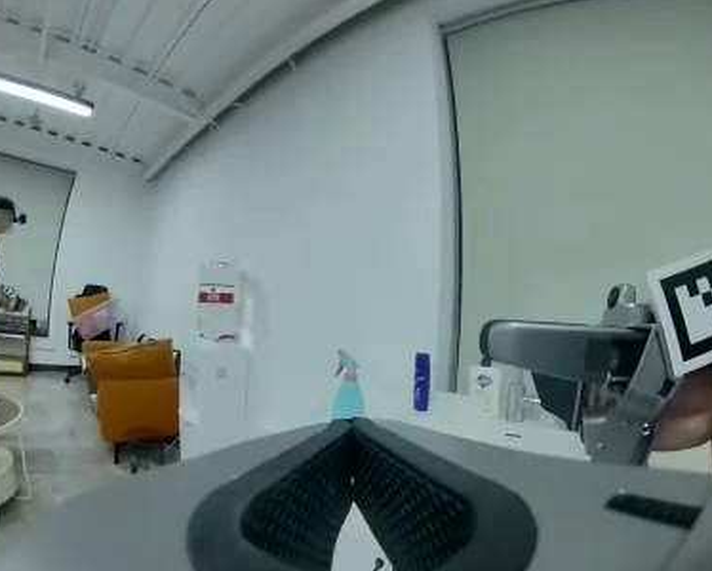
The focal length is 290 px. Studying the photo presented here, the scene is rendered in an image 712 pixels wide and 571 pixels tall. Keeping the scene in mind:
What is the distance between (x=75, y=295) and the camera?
2.604 meters

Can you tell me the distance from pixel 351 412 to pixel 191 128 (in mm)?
2865

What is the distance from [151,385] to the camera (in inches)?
56.95

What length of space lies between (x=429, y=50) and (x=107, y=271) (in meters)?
4.142

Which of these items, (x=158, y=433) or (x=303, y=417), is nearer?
(x=303, y=417)

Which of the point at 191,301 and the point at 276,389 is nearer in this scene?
the point at 276,389

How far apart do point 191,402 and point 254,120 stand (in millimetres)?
1907

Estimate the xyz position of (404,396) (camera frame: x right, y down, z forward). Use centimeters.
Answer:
(16.8, 38.4, 95.4)

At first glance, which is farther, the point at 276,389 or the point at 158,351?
the point at 158,351

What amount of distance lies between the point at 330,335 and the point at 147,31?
240.0cm

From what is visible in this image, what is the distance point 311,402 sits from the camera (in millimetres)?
1204

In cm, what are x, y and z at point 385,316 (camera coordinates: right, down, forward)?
(10.7, 11.5, 103.7)

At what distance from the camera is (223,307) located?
1.420m

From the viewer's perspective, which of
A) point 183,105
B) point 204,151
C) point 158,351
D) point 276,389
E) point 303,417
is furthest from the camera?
point 204,151

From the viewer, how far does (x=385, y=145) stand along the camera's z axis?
111.9 cm

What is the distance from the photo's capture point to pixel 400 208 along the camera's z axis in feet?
3.429

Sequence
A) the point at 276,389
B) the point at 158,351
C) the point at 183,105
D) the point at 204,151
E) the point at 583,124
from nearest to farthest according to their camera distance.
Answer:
the point at 583,124
the point at 276,389
the point at 158,351
the point at 183,105
the point at 204,151

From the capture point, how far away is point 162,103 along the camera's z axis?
187.7cm

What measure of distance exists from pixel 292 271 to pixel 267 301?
0.235 meters

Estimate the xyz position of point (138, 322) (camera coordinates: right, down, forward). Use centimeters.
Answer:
(-274.8, 50.2, 308.5)

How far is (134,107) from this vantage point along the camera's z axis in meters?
2.096

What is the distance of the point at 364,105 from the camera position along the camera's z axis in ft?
3.995

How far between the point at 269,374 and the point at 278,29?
2.162 m
